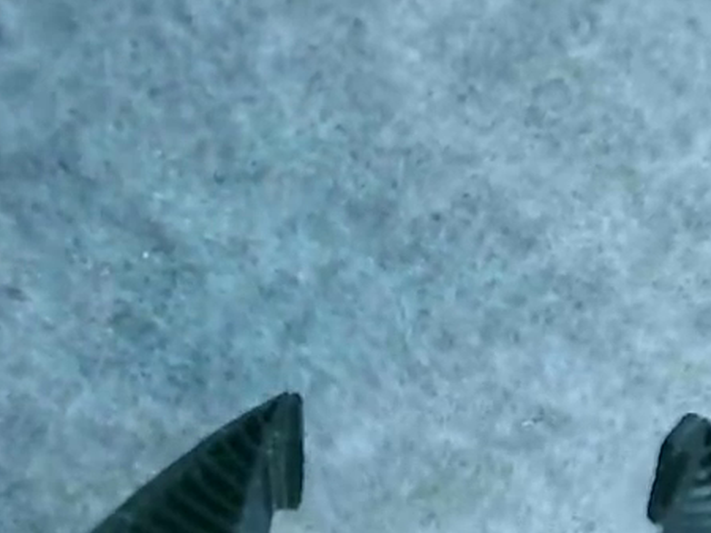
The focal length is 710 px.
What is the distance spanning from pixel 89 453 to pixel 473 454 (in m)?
0.070

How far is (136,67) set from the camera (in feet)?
0.403

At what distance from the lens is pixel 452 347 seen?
131 millimetres

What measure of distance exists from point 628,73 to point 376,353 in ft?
0.223

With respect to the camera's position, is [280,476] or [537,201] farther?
[537,201]

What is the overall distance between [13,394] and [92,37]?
63 mm

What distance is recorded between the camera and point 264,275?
12.7 centimetres

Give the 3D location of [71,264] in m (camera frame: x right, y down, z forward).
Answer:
(-0.049, 0.000, 0.124)

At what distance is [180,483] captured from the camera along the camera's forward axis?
9.7cm

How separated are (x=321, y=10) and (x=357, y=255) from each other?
4.3 centimetres

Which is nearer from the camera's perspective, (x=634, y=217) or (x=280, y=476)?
(x=280, y=476)

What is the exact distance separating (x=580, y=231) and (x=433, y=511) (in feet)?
0.193

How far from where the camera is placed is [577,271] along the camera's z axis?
0.132 meters

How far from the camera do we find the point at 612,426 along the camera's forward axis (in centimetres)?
13.5

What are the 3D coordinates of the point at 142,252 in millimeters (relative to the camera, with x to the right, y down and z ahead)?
(-37, -2, 125)

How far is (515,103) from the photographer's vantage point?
12.9 cm

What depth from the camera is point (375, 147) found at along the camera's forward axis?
0.127 meters

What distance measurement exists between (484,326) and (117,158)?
0.234 ft

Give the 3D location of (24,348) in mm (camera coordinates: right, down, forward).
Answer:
(-58, 14, 125)

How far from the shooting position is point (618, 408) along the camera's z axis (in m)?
0.135
